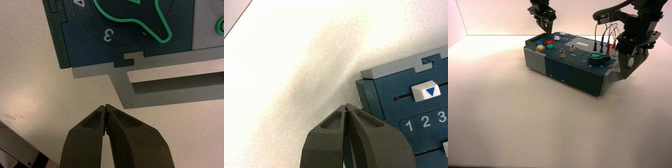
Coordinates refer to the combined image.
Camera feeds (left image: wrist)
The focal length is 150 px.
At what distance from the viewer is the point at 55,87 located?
0.229 meters

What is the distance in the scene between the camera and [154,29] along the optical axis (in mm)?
112

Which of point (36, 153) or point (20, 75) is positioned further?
point (36, 153)

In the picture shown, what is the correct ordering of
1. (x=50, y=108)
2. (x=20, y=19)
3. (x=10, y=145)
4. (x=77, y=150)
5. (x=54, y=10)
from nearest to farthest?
(x=77, y=150), (x=54, y=10), (x=20, y=19), (x=50, y=108), (x=10, y=145)

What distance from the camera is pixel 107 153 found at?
279mm

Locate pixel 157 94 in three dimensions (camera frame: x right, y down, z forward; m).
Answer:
(0.039, 0.009, 0.133)

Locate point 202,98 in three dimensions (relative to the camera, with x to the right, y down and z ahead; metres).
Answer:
(0.076, 0.012, 0.134)

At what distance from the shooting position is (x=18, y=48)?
206 millimetres

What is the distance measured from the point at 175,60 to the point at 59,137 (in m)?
0.235

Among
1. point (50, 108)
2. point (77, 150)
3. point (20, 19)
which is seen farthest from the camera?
point (50, 108)

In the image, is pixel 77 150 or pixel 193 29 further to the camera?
pixel 193 29

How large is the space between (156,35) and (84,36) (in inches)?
2.12

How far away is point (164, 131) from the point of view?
10.25 inches

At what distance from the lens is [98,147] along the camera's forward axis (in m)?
0.070

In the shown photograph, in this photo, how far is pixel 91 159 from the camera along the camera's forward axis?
0.069 metres

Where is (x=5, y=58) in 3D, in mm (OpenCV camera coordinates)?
(-162, -39, 211)

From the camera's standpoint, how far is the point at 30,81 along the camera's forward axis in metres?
0.225

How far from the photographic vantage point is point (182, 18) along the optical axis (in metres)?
0.110

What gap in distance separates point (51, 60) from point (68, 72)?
3.1 cm

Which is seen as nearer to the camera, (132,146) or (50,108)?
(132,146)

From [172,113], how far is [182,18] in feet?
0.569

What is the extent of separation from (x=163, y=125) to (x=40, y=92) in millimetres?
209

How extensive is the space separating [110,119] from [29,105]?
0.186m
